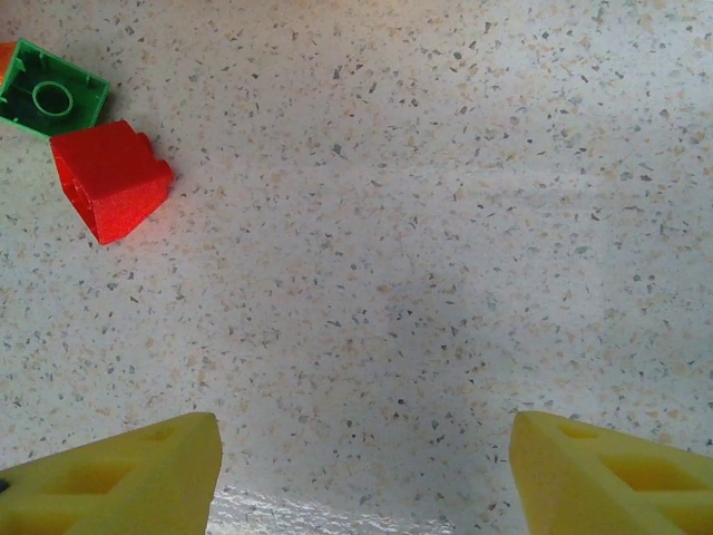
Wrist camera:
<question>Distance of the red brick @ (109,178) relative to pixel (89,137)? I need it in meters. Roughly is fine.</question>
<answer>approx. 0.02m</answer>
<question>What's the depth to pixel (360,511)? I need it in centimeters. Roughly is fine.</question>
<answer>approx. 16cm</answer>
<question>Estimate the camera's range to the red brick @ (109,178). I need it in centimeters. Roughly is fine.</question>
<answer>approx. 16cm</answer>
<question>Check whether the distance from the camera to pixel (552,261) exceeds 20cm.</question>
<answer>no</answer>
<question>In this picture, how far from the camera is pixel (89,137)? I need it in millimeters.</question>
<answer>approx. 164mm</answer>
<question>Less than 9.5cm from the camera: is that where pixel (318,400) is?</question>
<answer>no</answer>
